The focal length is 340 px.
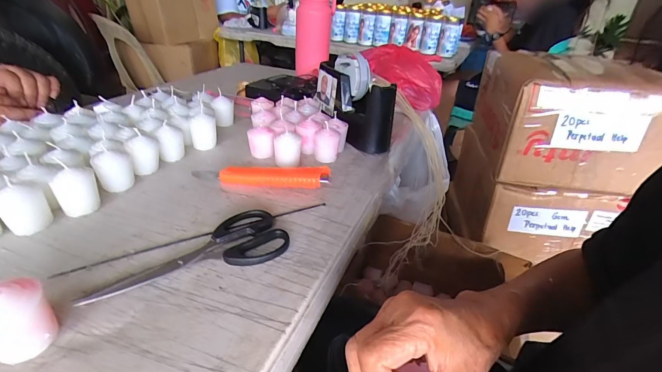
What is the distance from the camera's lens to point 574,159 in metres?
0.68

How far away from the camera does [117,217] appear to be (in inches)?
14.30

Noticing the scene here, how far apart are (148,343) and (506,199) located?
2.377ft

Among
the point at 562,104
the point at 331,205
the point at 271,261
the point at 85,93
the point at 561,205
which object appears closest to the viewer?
the point at 271,261

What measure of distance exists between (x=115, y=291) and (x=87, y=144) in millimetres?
245

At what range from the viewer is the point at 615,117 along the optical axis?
2.056ft

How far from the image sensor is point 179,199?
0.40 m

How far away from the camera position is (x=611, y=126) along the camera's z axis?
2.076 feet

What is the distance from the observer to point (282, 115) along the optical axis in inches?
21.07

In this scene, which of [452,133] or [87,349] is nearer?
[87,349]

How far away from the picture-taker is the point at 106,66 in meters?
2.24

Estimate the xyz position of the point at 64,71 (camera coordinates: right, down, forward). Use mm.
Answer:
(-1578, -676, 2031)

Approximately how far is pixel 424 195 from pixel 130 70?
85.88 inches

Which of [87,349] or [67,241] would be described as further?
[67,241]

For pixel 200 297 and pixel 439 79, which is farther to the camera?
pixel 439 79

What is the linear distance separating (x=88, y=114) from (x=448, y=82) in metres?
1.59

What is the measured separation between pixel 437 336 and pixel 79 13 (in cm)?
285.2

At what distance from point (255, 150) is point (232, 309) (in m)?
0.28

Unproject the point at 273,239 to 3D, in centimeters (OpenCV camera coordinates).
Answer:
(-5.7, 5.2, 33.9)

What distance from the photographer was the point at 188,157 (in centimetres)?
50.0

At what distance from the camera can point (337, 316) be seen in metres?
0.45

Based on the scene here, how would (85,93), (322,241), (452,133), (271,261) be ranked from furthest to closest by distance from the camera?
(85,93), (452,133), (322,241), (271,261)

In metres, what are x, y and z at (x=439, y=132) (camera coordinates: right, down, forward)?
(0.249, -0.122, 0.786)
